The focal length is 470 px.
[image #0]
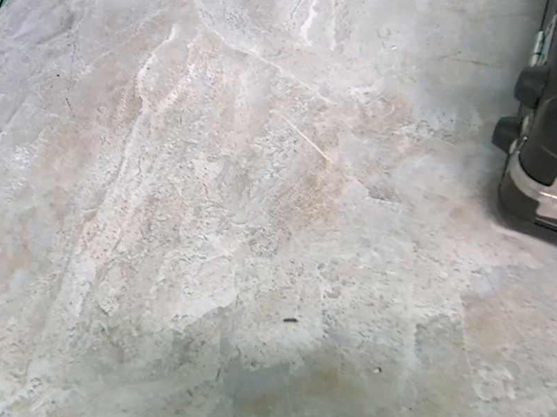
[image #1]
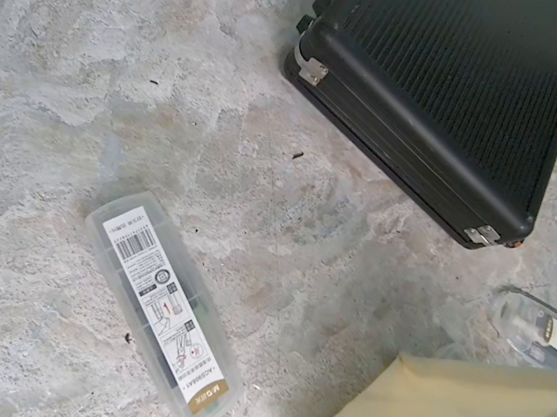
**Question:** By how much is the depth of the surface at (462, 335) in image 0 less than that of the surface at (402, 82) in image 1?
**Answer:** 13.9 cm.

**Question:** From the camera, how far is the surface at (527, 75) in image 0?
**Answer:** ~18.3 cm.

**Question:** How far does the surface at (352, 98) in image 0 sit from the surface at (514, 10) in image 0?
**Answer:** ~12.4 cm.

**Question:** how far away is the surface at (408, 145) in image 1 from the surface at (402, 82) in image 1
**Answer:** ~4.1 cm.

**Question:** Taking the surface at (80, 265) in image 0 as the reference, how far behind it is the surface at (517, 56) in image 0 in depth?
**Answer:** ~6.2 cm.

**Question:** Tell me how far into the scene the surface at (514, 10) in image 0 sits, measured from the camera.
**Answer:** ~28.8 cm.

